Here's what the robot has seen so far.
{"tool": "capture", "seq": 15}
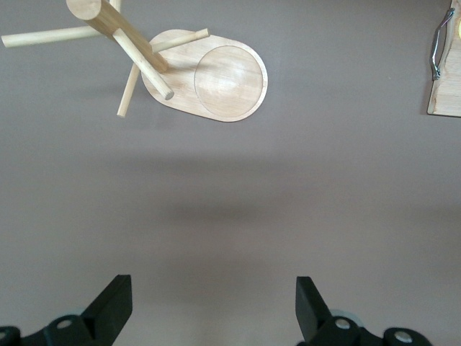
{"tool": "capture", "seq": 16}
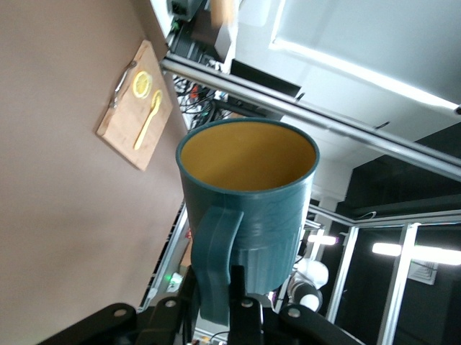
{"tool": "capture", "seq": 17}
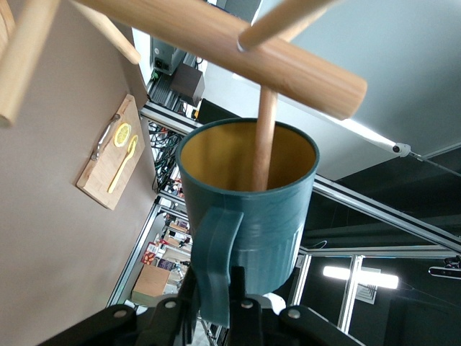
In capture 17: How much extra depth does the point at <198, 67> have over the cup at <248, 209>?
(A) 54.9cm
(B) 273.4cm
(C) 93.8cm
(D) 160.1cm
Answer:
C
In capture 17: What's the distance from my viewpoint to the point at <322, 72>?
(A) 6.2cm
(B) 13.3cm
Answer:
B
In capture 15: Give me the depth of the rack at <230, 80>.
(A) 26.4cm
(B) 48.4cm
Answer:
B
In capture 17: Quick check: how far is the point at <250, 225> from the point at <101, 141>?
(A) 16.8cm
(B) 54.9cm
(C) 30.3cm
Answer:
B
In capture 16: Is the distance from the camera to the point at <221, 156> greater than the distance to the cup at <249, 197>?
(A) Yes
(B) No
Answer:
A
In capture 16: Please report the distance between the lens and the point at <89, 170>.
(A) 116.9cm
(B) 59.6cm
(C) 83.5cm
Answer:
B
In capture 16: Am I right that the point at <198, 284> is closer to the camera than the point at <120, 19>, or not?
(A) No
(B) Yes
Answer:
B
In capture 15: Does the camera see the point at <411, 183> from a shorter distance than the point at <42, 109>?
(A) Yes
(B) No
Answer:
B
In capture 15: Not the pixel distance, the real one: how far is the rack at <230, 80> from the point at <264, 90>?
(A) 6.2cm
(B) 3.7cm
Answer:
A
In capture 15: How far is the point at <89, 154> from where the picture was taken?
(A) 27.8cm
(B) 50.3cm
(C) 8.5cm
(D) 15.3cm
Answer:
B
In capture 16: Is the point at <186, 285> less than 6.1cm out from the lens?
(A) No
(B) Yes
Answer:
A
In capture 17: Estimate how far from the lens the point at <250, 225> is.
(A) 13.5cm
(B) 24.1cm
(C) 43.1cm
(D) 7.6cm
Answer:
A
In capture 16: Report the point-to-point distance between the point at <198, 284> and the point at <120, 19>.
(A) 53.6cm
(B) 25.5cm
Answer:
A
